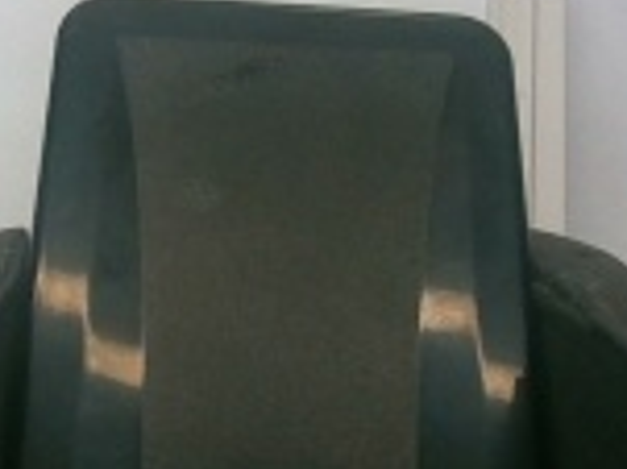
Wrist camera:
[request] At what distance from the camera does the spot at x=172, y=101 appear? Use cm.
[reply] 9.2 centimetres
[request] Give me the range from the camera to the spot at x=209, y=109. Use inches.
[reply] 3.6 inches
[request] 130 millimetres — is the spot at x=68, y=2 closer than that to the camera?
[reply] nope
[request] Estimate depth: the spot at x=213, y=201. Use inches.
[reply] 3.4 inches
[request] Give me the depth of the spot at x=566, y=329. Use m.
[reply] 0.084 metres
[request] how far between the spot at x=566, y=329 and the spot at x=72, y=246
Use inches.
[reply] 1.8 inches
